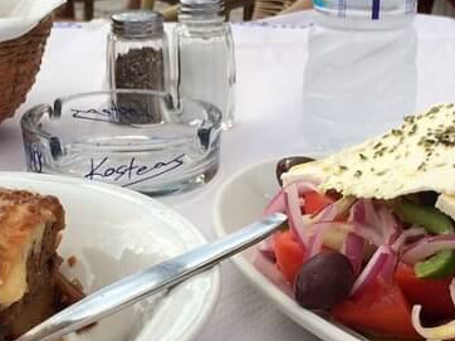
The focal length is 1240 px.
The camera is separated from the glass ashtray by 24 inches.
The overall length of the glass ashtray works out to 4 inches.
